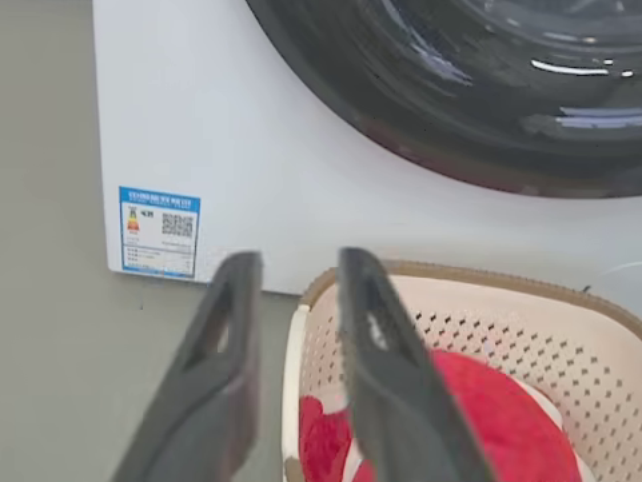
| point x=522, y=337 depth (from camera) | 537 mm. |
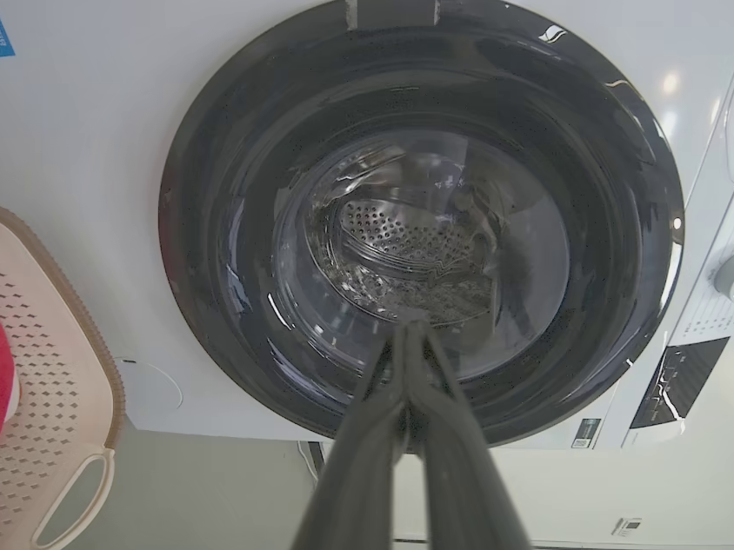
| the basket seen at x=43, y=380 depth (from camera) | 479 mm. |
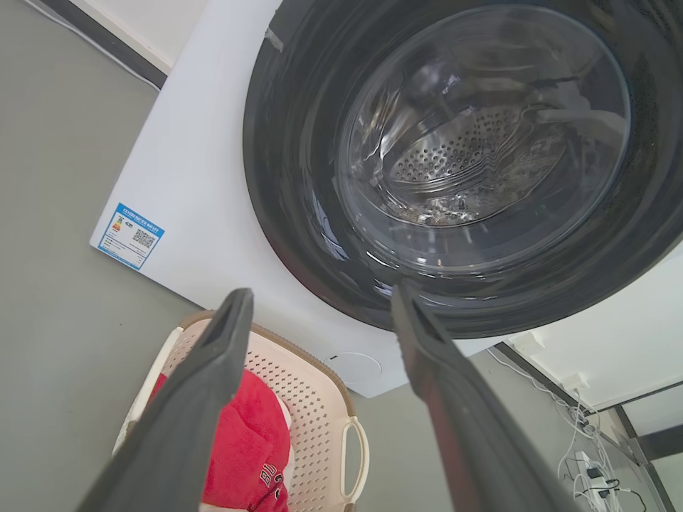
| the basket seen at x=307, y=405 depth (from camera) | 564 mm. |
